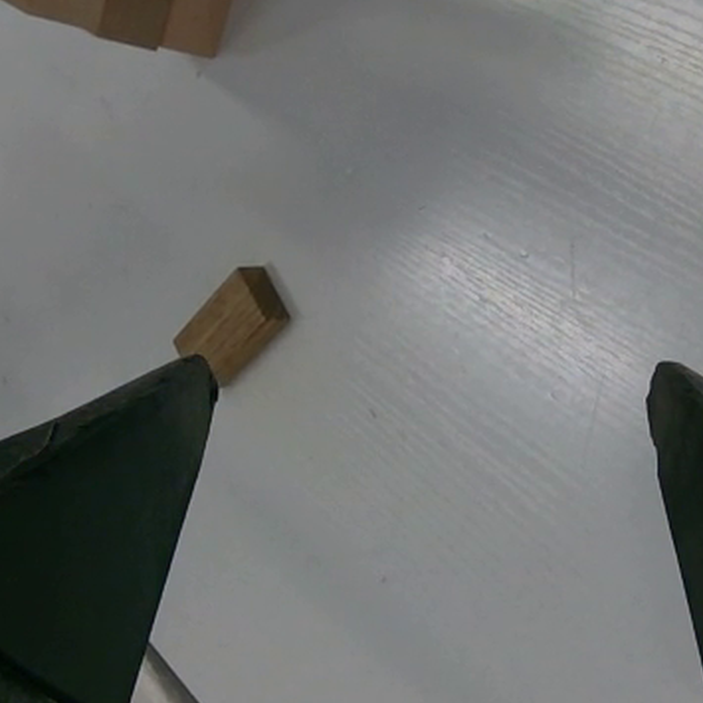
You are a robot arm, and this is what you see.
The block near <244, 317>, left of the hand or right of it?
Left
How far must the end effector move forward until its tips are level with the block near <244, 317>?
Approx. 0.121 metres
